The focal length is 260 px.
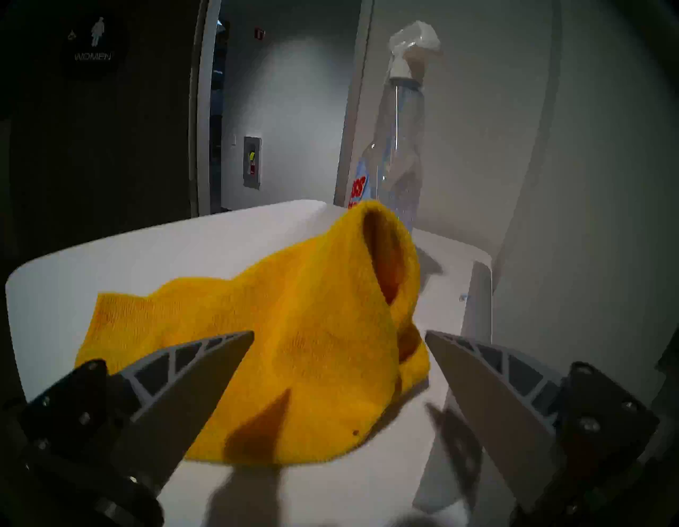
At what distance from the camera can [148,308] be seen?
0.195m

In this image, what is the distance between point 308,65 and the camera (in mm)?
2389

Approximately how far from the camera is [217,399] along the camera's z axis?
86mm

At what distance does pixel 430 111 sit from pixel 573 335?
528 millimetres

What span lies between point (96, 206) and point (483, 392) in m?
1.317

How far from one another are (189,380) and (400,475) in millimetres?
120

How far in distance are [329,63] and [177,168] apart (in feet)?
6.495

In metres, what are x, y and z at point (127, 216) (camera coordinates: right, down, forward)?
(-0.915, -0.211, 0.999)

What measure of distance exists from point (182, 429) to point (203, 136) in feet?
4.819

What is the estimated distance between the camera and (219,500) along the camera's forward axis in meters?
0.098

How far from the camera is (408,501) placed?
0.356 ft

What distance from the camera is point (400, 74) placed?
0.210m

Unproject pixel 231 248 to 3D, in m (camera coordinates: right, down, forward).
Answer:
(-0.148, -0.022, 0.350)

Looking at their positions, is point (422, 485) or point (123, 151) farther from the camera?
point (123, 151)

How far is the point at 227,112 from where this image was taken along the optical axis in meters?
3.211

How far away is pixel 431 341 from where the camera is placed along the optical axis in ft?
0.351

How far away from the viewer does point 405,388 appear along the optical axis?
0.531ft

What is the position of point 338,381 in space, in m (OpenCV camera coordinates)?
(0.000, 0.065, 0.142)

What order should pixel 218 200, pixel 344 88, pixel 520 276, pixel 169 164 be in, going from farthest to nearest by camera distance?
pixel 218 200
pixel 344 88
pixel 169 164
pixel 520 276

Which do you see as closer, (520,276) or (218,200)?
(520,276)

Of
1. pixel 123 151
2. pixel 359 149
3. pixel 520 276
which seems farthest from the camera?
pixel 123 151

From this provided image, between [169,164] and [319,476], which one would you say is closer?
[319,476]

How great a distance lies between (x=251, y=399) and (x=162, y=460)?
89mm
